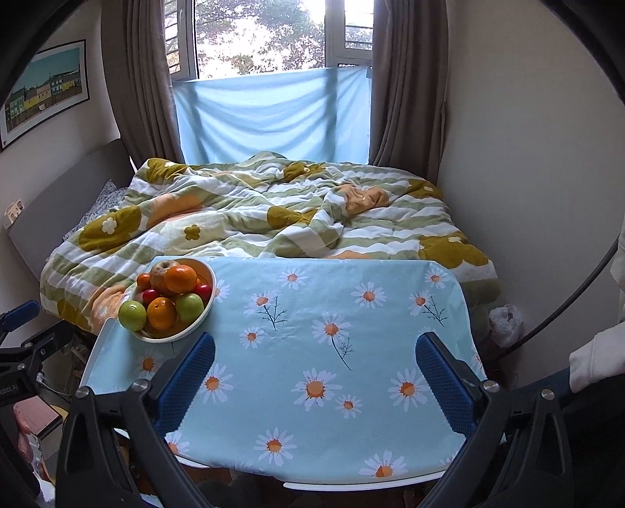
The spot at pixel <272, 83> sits 116.9 cm from the camera.
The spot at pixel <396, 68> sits 91.6 cm from the camera.
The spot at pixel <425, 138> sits 120.9 cm from the camera.
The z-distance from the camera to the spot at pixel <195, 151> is 144.8 cm.
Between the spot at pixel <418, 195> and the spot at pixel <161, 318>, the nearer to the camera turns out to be the spot at pixel <161, 318>.
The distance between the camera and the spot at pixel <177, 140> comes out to 126.0 cm.
